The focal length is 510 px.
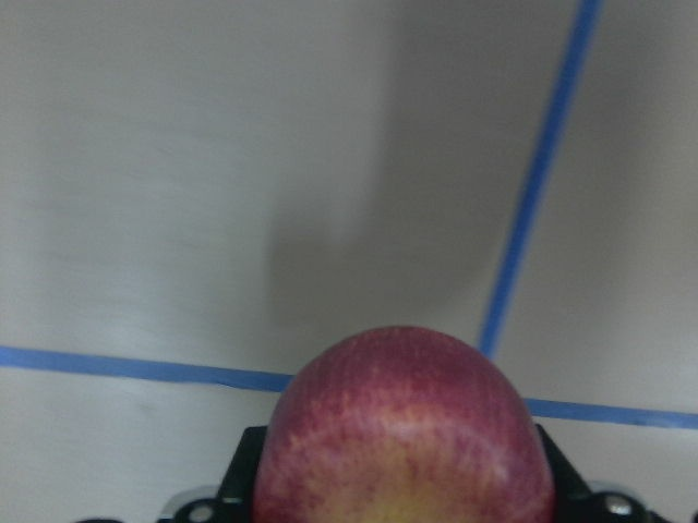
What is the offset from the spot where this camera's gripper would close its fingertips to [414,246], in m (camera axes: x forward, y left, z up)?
(0.077, -0.017, 0.065)

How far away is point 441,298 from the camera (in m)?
0.246

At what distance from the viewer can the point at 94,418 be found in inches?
9.51

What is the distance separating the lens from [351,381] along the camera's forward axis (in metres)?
0.134

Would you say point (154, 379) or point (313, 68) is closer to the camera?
point (313, 68)

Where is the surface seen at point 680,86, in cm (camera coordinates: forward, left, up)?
(23.2, -15.1, 8.2)

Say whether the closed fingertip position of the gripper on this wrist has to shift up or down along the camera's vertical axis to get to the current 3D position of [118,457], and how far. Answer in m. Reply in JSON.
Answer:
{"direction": "down", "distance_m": 0.038}

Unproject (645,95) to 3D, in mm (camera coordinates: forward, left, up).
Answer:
(231, -134, 77)

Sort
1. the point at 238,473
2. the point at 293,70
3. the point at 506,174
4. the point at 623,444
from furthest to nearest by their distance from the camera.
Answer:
the point at 623,444 > the point at 506,174 > the point at 293,70 > the point at 238,473

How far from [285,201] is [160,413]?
120mm

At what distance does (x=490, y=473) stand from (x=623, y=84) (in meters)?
0.192

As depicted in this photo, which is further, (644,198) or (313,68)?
(644,198)

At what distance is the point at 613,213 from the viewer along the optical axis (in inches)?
9.62

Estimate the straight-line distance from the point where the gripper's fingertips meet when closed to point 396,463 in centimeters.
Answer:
3.8

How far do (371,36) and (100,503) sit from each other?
10.15 inches

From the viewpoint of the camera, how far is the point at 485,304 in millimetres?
249

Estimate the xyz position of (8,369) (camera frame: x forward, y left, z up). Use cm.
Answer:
(23.1, 15.8, -4.9)

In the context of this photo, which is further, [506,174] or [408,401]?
[506,174]

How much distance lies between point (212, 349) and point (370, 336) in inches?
4.49

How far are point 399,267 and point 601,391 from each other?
132 mm

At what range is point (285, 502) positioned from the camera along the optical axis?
122 mm

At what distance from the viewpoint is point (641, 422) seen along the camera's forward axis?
27.7 cm

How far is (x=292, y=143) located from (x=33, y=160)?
10.7 centimetres

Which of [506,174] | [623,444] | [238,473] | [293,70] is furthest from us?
[623,444]

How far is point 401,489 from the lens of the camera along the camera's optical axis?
123 mm

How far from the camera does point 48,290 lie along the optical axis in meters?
0.224

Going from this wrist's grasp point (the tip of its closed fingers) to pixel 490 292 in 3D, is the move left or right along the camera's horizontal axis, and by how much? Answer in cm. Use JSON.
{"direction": "right", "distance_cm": 5.5}
